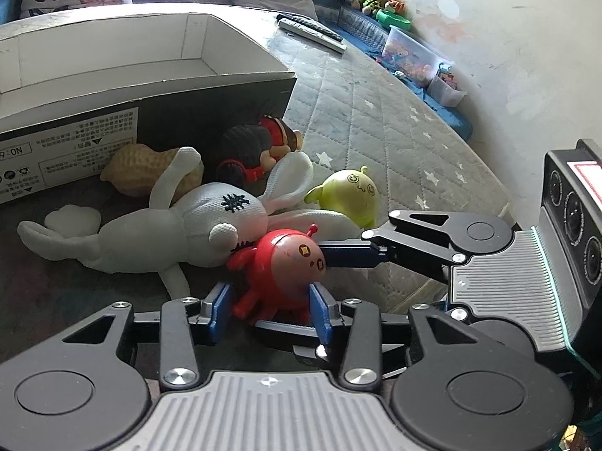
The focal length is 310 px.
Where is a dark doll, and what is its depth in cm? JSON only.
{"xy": [252, 149], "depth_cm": 21.3}
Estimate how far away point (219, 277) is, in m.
0.195
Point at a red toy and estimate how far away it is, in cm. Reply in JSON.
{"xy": [281, 266], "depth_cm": 16.1}
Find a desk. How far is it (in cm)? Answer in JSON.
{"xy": [373, 120], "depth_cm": 41.5}
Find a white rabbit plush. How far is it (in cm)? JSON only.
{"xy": [194, 228], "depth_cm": 16.7}
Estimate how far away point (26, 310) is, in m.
0.136
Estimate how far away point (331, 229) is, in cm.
20.9
